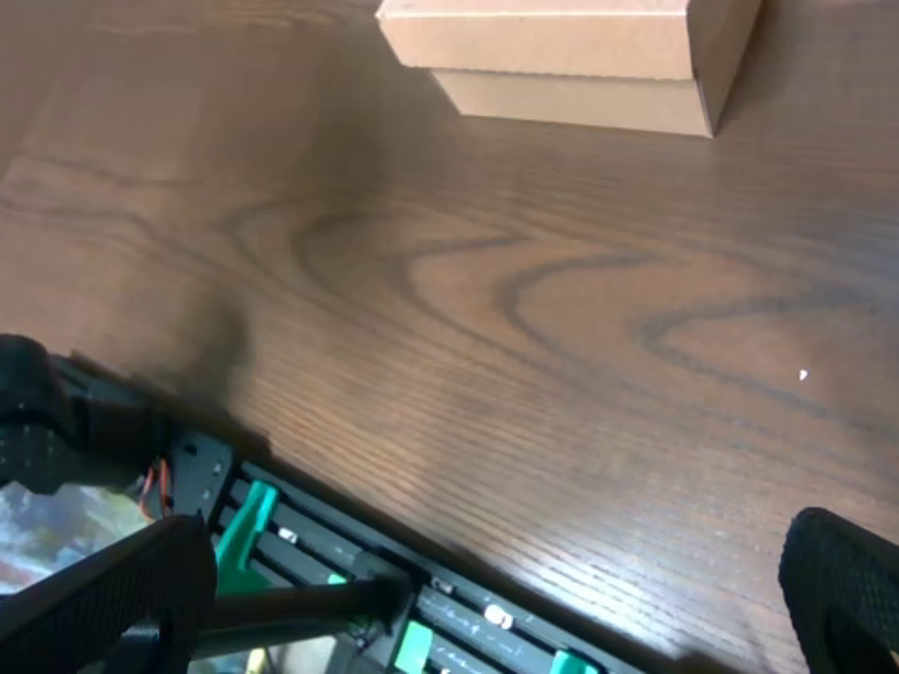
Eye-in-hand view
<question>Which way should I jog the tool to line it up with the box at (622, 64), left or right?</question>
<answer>right</answer>
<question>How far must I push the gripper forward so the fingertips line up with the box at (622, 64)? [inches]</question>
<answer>11.2 inches</answer>
